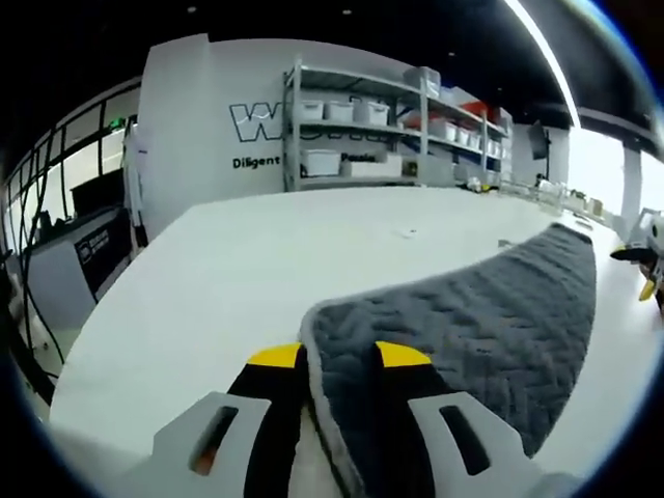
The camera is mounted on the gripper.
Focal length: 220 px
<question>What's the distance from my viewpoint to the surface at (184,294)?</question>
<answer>approximately 18.8cm</answer>
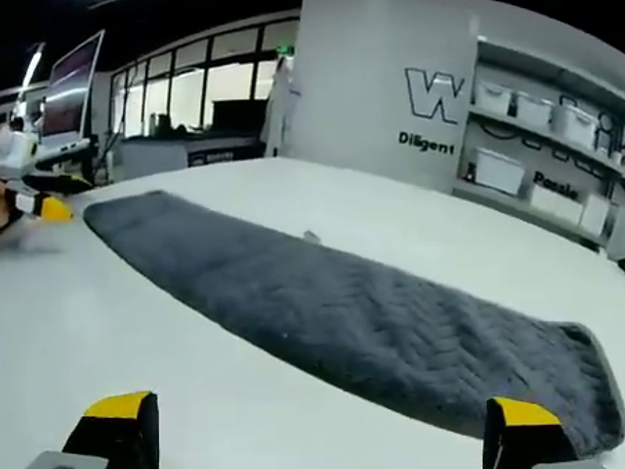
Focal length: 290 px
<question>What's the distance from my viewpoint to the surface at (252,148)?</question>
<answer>approximately 273.7cm</answer>
